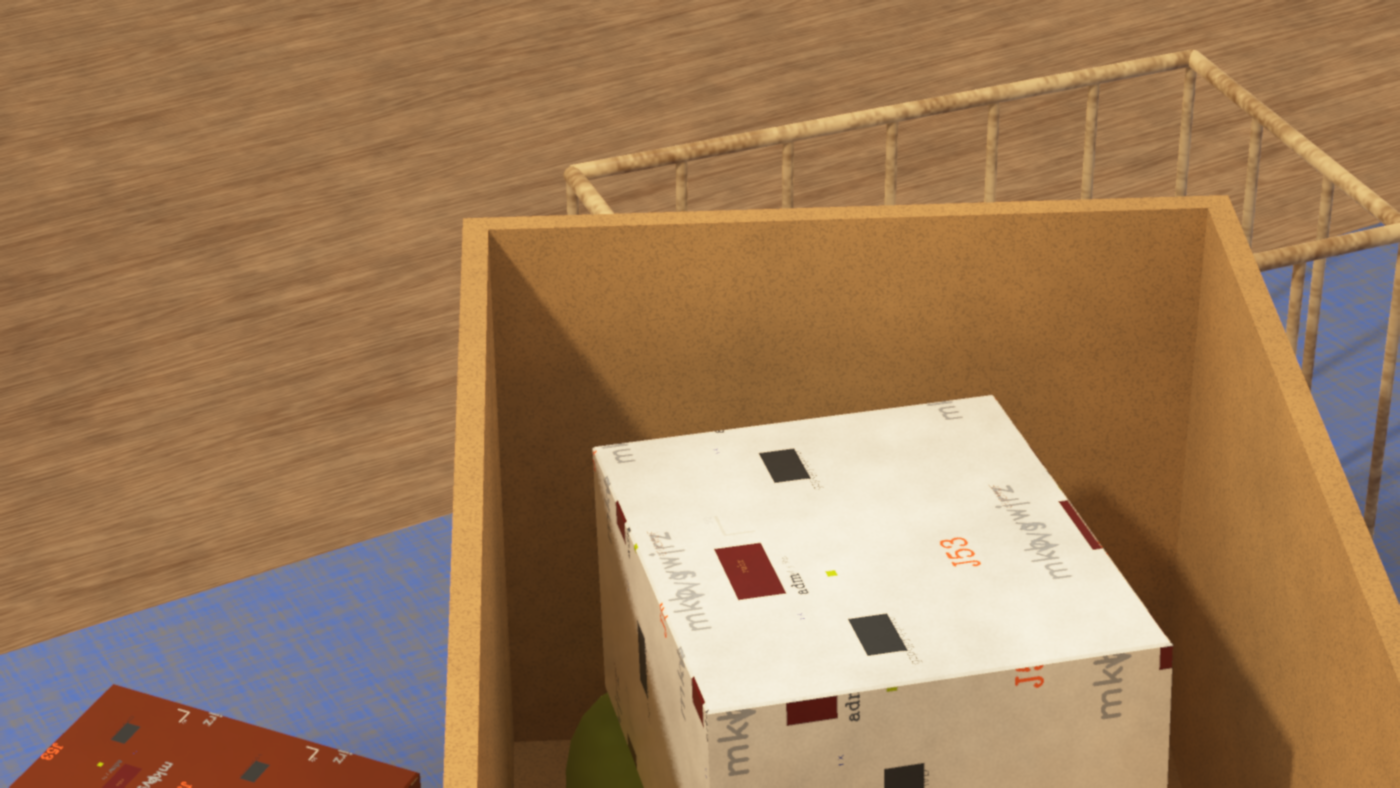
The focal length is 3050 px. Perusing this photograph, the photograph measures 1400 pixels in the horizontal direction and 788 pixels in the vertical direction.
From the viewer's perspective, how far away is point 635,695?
979 millimetres

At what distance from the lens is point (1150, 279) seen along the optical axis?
41.15 inches

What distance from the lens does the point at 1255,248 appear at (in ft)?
10.39

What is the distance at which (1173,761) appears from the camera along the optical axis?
44.23 inches

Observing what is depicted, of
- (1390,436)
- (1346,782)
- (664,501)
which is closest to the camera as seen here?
(1346,782)

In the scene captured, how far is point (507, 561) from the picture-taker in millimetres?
1093

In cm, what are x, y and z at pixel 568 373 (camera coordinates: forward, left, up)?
(105.3, 4.5, 0.7)

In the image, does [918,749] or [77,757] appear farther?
[77,757]

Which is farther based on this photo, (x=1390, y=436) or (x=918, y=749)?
(x=1390, y=436)

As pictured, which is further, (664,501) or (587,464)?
(587,464)

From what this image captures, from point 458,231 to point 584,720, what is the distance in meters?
2.19

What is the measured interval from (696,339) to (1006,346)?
0.11 metres

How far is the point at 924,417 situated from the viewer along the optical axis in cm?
101.4

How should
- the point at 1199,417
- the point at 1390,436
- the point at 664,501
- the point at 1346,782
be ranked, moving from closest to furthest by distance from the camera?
the point at 1346,782 → the point at 664,501 → the point at 1199,417 → the point at 1390,436

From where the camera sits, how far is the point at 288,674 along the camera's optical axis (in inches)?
46.37

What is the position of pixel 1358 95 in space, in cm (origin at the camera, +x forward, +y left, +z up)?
(346.9, -74.8, 33.9)

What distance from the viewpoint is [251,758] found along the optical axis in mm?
1017

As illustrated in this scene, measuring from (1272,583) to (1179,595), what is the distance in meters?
0.15

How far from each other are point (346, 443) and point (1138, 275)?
188.2 centimetres

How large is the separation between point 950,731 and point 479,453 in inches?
6.34

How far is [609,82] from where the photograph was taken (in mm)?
3513

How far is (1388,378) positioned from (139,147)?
2382mm

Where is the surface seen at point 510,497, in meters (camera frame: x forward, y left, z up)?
(1.079, 0.067, -0.037)
